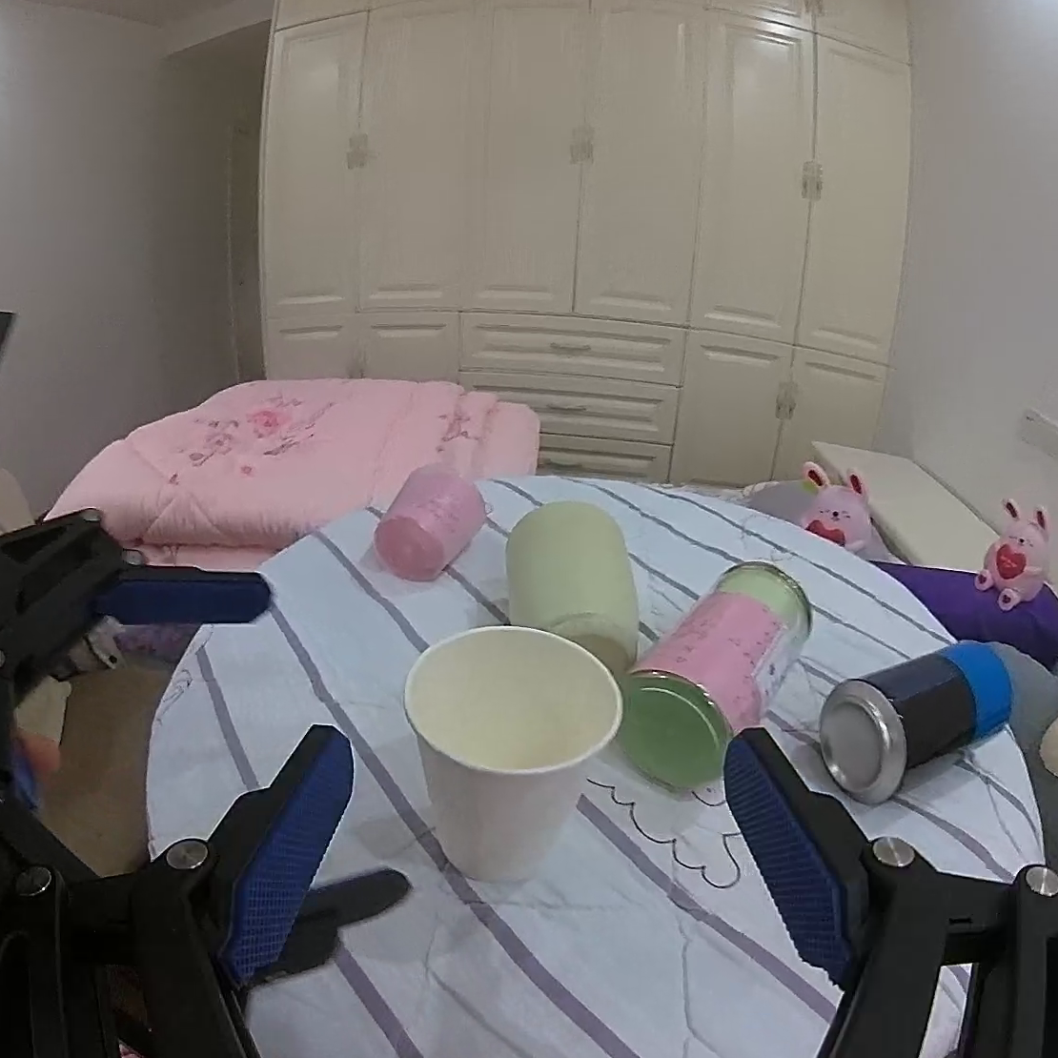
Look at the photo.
To fit around the small pink cup at (x=428, y=522), the fingers should spread 6.2 cm.
The pale green cup at (x=571, y=570) has a depth from the camera of 31.9 cm.
In this photo, of the small pink cup at (x=428, y=522) and the blue-and-black can at (x=914, y=708), the more distant one is the small pink cup.
Between the pink quilt at (x=290, y=456) and the pink-and-green jar at (x=719, y=665), the nearer to the camera turns out to be the pink-and-green jar.
The small pink cup at (x=428, y=522) lies at a distance from the pink quilt at (x=290, y=456) of about 79.4 cm.
